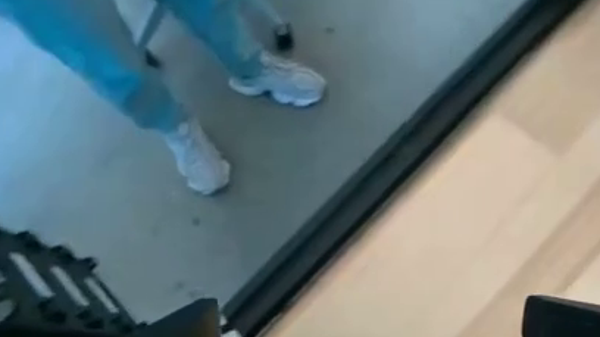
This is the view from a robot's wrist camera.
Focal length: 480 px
Input: Suppose a robot must pull the black frame rail at pixel (409, 150), not push it, so it lines up with the image centre. Which side of the black frame rail at pixel (409, 150) should the gripper hold, right or left?
[A] right
[B] left
Output: [B]
Input: If the black frame rail at pixel (409, 150) had to be moved to sit on the centre marker, should it go left or right?
[A] left
[B] right
Output: [A]
